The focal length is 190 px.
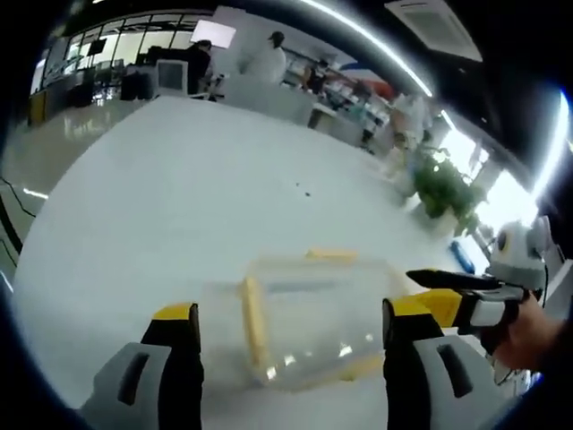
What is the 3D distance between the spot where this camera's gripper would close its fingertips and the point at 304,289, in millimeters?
101

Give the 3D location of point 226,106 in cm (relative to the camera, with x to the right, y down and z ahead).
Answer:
(-28.6, -46.8, 68.9)

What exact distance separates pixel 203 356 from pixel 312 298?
0.139 metres

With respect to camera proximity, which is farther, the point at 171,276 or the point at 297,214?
the point at 297,214

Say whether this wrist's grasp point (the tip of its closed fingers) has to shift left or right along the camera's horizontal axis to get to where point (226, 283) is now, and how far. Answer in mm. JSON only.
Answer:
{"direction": "left", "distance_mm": 67}

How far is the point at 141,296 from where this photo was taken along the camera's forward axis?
0.127 metres

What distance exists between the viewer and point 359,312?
0.217 m

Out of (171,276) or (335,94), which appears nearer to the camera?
(171,276)

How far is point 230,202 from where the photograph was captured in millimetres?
276

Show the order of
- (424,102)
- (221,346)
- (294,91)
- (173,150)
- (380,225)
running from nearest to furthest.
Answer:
1. (221,346)
2. (173,150)
3. (380,225)
4. (294,91)
5. (424,102)

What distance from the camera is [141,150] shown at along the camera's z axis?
0.274 metres

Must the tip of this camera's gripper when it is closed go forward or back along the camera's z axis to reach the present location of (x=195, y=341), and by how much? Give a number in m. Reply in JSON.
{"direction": "back", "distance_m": 0.059}

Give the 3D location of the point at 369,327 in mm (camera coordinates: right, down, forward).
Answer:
(102, 149, 202)

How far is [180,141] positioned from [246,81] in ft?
1.795

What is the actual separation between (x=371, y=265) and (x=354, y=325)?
0.127 metres

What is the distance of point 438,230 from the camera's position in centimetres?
54.1

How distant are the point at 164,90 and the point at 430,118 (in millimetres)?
2281

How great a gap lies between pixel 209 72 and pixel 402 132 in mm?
3473

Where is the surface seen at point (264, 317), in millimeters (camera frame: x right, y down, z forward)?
(-27, 103, 168)

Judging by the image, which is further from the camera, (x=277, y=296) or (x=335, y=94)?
(x=335, y=94)

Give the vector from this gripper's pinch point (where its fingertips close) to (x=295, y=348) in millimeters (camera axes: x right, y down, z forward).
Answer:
(5, 81, 28)

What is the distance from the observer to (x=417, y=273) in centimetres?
19.3

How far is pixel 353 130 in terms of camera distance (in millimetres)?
2378

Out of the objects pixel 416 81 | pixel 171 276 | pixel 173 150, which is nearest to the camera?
pixel 171 276

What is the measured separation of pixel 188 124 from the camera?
429mm

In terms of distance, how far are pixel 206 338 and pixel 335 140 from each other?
0.995 metres

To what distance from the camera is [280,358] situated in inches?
5.48
